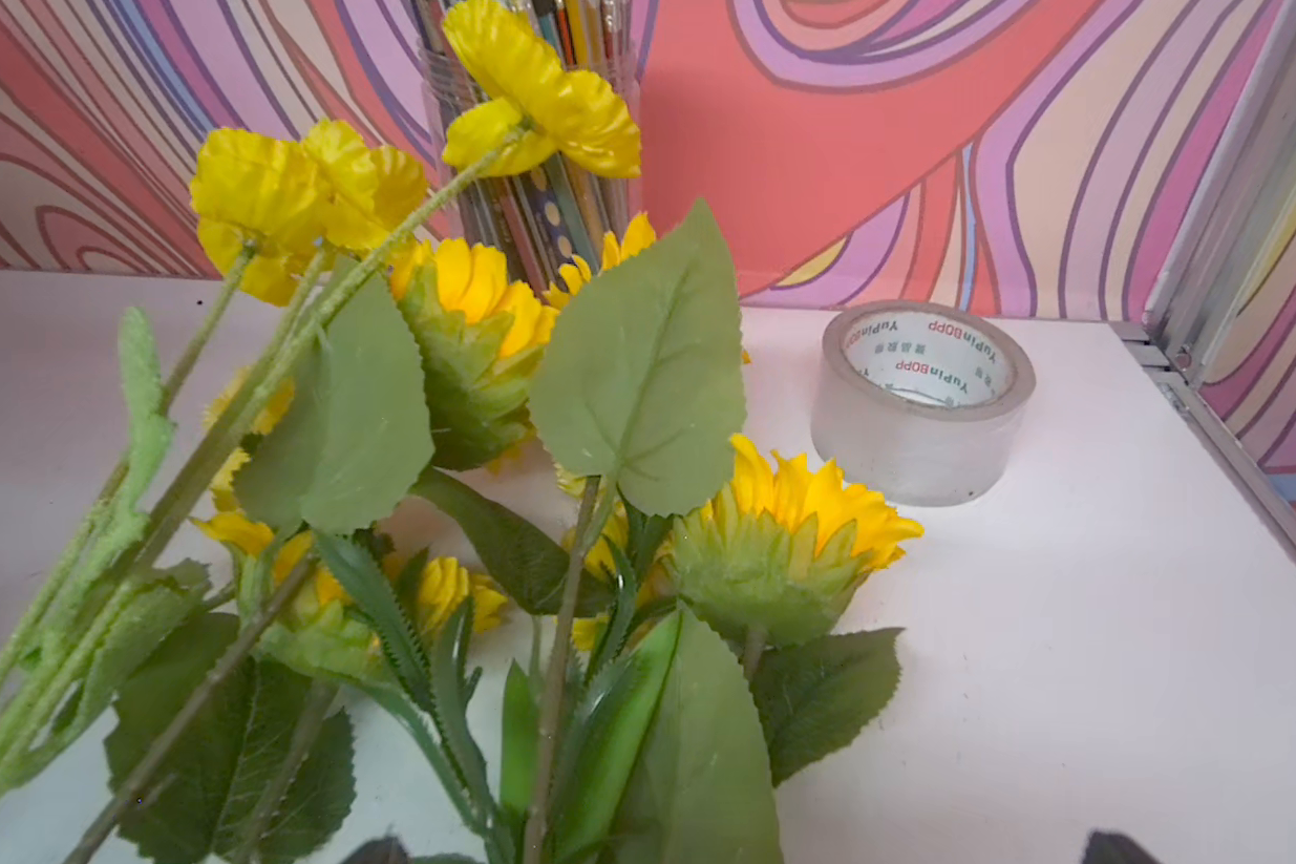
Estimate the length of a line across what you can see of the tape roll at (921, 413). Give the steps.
Real size ~ 9.0 cm
Edges: (820, 371), (1015, 436)
Size in the image = sqrt((1015 - 820)**2 + (436 - 371)**2) = 206 px
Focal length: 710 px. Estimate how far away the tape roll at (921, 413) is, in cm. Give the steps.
Distance from the camera = focal length * real size / size in the image = 710 * 9.0 / 206 = 31.0 cm
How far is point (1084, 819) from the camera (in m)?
0.222
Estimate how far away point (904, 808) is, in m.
0.220
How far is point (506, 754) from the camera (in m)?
0.197
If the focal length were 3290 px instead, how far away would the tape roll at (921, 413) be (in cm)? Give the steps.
Distance from the camera = focal length * real size / size in the image = 3290 * 9.0 / 206 = 143.7 cm
